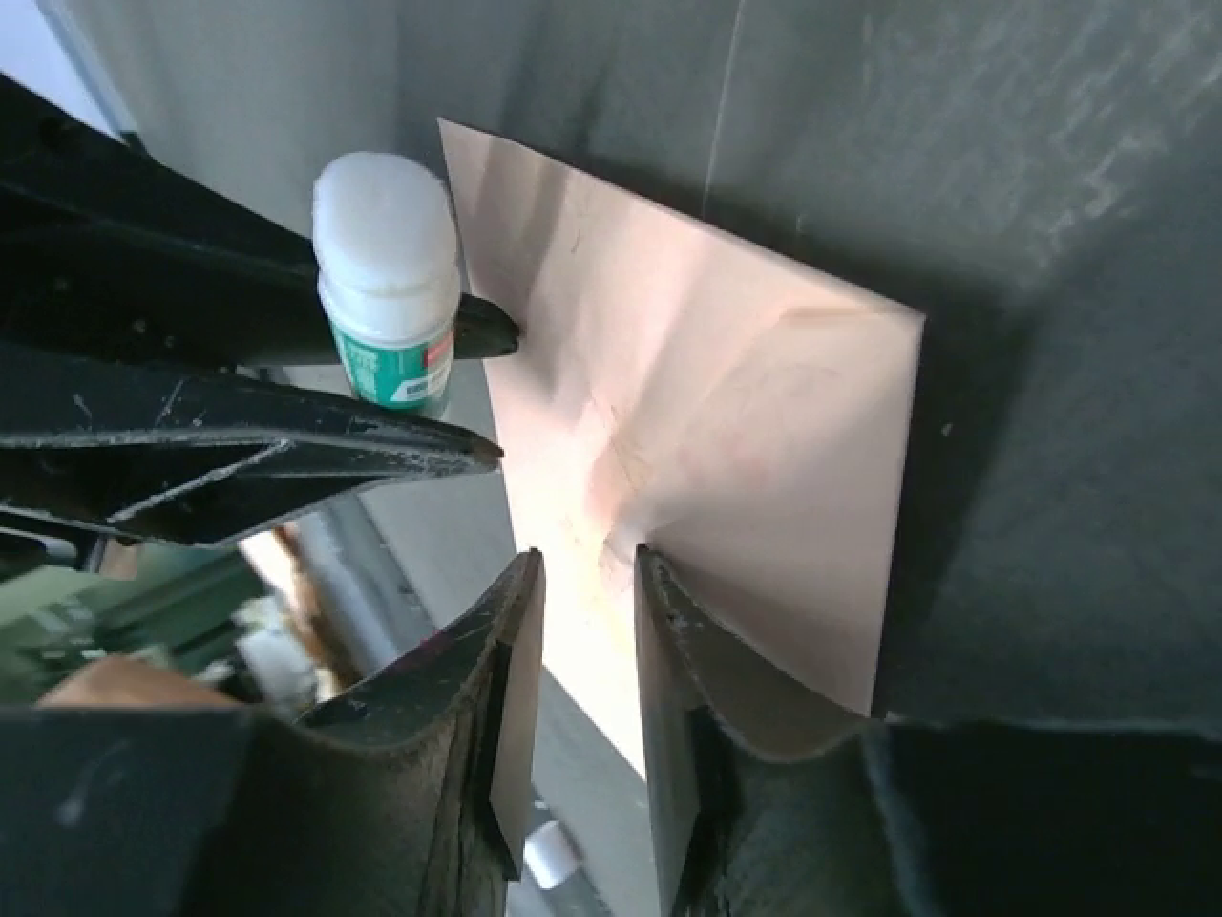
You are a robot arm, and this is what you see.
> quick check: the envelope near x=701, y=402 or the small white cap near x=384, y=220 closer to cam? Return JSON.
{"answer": "small white cap"}
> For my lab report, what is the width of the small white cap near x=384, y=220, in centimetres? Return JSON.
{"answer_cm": 1.6}
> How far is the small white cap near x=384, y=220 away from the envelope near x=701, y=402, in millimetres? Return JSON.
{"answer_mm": 51}
